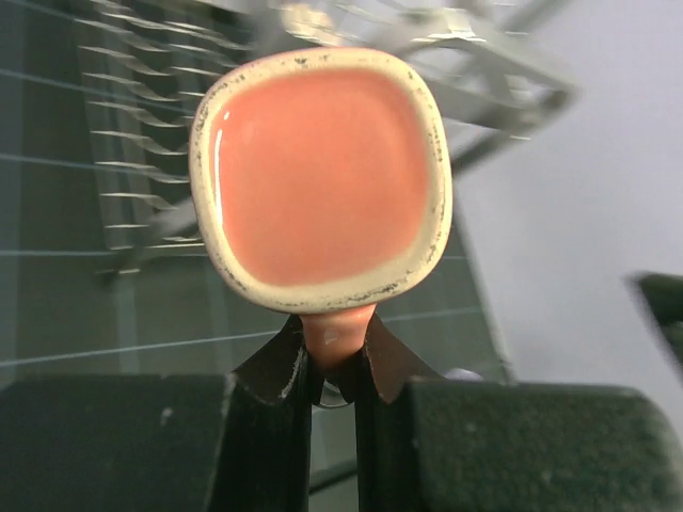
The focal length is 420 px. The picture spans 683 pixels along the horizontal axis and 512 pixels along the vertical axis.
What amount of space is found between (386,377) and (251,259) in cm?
3.4

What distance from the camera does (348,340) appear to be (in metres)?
0.093

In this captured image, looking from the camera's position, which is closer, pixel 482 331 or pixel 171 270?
pixel 171 270

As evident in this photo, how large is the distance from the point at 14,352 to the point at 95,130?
0.268 m

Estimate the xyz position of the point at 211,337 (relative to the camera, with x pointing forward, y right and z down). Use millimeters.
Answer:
(499, -156, 94)

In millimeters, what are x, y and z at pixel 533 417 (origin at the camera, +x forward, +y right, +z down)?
(33, 15, 13)

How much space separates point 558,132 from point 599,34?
0.571 ft

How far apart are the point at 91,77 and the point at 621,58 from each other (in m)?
0.826

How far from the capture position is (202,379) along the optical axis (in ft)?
0.118

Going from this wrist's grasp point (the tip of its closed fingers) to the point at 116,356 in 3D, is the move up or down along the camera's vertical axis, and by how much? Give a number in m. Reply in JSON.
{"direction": "down", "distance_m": 0.084}

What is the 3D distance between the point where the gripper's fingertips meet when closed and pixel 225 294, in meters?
0.405

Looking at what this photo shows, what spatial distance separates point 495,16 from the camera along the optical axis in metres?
0.824

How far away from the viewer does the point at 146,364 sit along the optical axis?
44.7 cm

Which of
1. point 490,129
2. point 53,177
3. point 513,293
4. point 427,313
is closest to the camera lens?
point 490,129

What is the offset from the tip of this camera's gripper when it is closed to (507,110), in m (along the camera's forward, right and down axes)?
(0.185, 0.136, -0.137)

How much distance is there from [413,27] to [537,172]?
28.35 inches

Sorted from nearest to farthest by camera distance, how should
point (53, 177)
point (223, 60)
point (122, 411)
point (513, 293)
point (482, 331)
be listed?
point (122, 411) < point (53, 177) < point (223, 60) < point (482, 331) < point (513, 293)

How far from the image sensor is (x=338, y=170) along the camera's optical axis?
0.068m

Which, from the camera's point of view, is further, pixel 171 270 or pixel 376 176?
pixel 171 270

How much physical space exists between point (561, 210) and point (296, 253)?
84.0cm

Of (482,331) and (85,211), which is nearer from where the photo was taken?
(85,211)

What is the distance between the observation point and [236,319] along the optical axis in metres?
0.524

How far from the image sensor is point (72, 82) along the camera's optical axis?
0.504m

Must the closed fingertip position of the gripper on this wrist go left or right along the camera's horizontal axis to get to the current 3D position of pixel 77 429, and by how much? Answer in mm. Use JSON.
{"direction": "left", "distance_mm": 17}

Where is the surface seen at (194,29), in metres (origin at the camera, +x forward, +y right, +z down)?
(0.617, -0.220, -0.341)

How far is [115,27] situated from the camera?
1.813 ft

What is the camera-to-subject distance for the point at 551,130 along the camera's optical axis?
80.6cm
